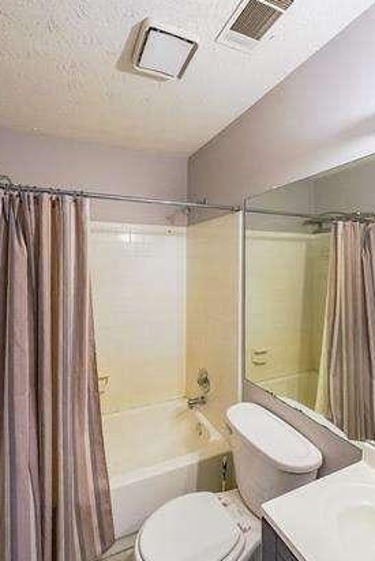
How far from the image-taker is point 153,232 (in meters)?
2.33

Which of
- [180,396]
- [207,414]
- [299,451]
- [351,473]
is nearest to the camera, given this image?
[351,473]

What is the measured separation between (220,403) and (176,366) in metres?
0.58

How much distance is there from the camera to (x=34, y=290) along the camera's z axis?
53.6 inches

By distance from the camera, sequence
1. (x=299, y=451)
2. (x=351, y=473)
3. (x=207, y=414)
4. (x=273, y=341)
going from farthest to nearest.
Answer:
(x=207, y=414) > (x=273, y=341) > (x=299, y=451) > (x=351, y=473)

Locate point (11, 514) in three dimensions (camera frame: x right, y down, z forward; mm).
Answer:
(-686, 914, 1244)

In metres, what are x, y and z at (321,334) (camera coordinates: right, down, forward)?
(0.57, 0.23, 1.29)

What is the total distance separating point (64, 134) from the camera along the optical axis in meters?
2.03

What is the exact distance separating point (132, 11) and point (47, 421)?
5.26 ft

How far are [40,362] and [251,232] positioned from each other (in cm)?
122

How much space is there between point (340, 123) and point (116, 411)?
7.19ft

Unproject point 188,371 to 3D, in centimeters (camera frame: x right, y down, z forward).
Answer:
(2, 70, 240)

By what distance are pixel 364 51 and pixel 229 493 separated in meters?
1.89

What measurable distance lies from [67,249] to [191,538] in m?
1.26

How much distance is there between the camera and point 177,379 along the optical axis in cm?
244

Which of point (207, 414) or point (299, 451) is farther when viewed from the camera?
point (207, 414)

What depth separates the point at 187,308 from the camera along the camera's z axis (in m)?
2.41

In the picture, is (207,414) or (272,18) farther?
(207,414)

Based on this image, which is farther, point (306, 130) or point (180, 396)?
point (180, 396)

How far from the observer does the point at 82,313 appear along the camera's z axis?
1.41 metres

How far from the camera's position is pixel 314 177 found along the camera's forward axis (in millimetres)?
1256

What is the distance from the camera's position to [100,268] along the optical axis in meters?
2.18

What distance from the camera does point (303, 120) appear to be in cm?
131
